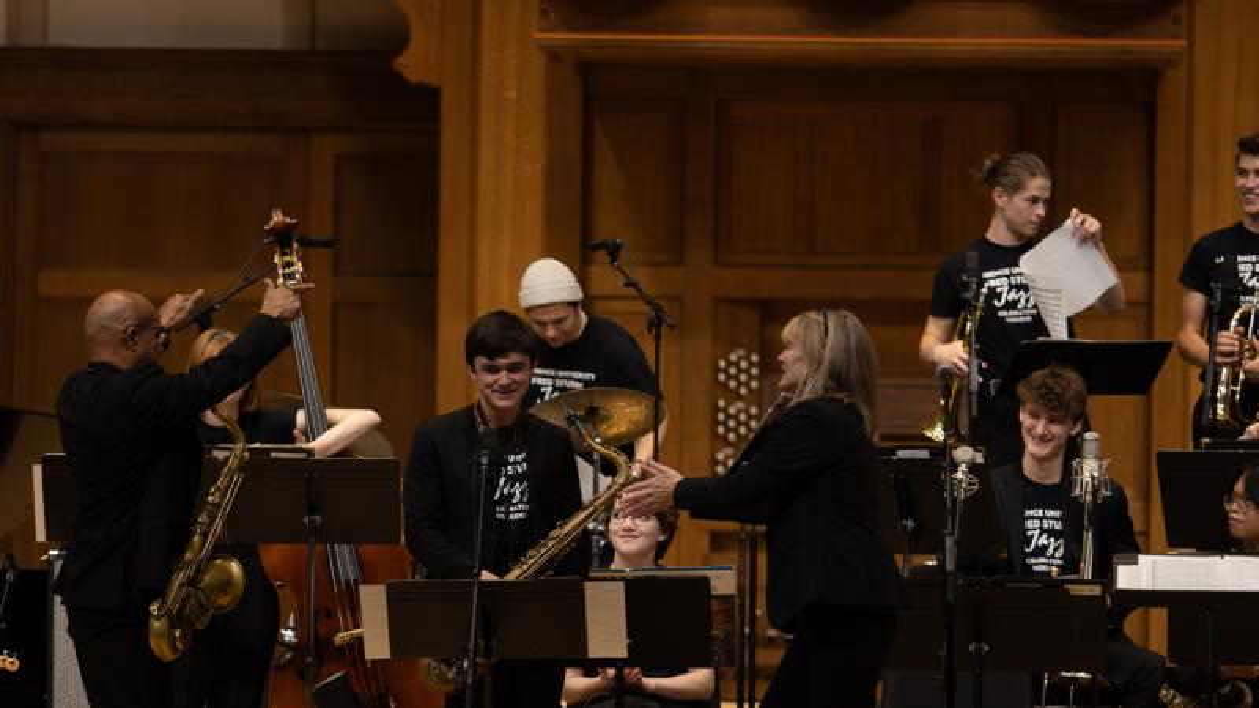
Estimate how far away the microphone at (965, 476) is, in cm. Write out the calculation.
Opposite edges: (964, 445), (961, 500)
Physical size across the line of sight: about 20.0 cm
Size in pixels = sqrt((964 - 961)^2 + (500 - 445)^2) = 55 px
Focal length: about 4160 px
Distance from the camera = focal length * physical size / size in pixels = 4160 * 20.0 / 55 = 1512.7 cm
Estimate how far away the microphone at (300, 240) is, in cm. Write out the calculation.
Opposite edges: (267, 238), (335, 244)
Physical size across the line of sight: about 25.4 cm
Size in pixels = sqrt((335 - 267)^2 + (244 - 238)^2) = 68 px
Distance from the camera = focal length * physical size / size in pixels = 4160 * 25.4 / 68 = 1553.9 cm
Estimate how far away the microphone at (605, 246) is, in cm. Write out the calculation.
Opposite edges: (587, 244), (624, 246)
Physical size across the line of sight: about 16.0 cm
Size in pixels = sqrt((624 - 587)^2 + (246 - 244)^2) = 37 px
Distance from the camera = focal length * physical size / size in pixels = 4160 * 16.0 / 37 = 1798.9 cm
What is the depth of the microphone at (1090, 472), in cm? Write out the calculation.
Opposite edges: (1089, 431), (1089, 504)
Physical size across the line of sight: about 28.6 cm
Size in pixels = 504 - 431 = 73 px
Distance from the camera = focal length * physical size / size in pixels = 4160 * 28.6 / 73 = 1629.8 cm
